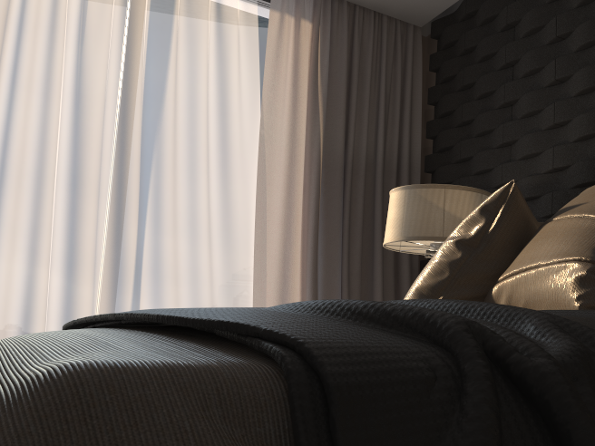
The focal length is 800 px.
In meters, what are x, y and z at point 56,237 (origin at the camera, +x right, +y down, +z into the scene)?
(-1.04, 0.06, 3.71)

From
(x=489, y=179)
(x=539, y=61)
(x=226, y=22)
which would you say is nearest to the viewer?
(x=539, y=61)

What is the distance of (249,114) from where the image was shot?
4176 millimetres

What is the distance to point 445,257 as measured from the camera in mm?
1928

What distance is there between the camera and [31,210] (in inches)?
142

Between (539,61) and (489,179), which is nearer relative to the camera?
(539,61)

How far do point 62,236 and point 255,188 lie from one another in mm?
944

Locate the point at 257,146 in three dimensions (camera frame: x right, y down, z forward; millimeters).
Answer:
(-198, -390, 4168)

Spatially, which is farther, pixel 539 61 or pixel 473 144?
pixel 473 144

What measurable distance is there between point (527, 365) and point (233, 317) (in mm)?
254

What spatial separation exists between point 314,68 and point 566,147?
1.56 meters

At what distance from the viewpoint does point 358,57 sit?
4.45m

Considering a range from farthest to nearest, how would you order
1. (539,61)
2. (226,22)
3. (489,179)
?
(226,22), (489,179), (539,61)

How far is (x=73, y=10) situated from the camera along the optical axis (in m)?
3.85

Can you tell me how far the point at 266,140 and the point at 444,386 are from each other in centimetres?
364

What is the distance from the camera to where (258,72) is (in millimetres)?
4206

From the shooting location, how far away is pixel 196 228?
3.94m

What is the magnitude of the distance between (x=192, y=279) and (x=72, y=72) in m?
1.08

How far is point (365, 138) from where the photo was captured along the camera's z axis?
4416mm

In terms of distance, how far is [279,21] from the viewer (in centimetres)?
427

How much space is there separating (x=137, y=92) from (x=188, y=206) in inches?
22.5

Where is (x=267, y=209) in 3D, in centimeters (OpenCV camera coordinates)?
(-15, -7, 411)

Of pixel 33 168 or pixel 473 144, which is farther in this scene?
pixel 473 144
